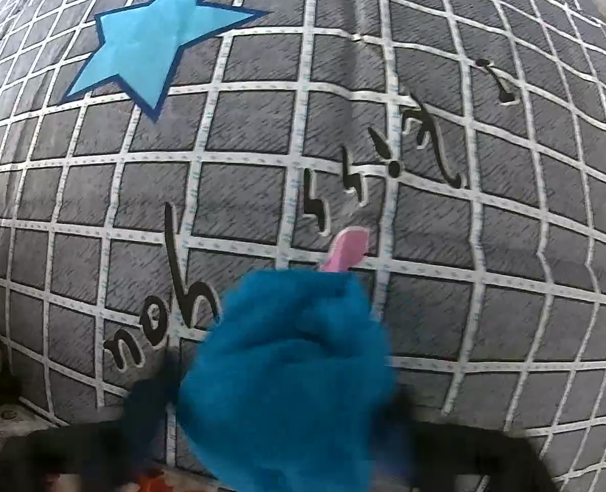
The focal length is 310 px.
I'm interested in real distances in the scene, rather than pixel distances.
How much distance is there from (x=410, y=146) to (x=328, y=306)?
3.22 inches

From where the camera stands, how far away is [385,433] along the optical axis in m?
0.070

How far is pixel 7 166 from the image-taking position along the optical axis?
137 millimetres

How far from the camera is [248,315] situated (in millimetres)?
85

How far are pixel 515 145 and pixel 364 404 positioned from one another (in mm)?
140

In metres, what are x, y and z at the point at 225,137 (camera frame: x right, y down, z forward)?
(-0.033, -0.048, 0.130)

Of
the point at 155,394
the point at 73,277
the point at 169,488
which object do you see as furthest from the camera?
the point at 73,277

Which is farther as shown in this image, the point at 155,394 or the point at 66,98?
the point at 66,98

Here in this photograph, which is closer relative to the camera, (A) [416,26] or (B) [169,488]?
(B) [169,488]

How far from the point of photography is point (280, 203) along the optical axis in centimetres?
12.6

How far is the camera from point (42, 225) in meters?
0.131

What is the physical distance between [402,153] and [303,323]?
85 mm

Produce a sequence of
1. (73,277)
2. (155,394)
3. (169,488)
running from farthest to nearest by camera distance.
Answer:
(73,277), (169,488), (155,394)

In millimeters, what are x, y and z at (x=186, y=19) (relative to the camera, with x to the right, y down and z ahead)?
(-62, -135, 140)

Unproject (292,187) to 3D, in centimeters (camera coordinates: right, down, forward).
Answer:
(-0.4, -2.4, 12.6)

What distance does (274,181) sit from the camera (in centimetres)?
12.7

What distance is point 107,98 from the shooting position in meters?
0.137

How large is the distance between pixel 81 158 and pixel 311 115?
0.122m

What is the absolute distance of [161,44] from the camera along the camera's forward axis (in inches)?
5.45

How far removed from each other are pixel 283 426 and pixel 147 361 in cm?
8.5

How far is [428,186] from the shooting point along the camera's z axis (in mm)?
125

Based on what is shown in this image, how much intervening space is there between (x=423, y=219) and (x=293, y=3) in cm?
13.4
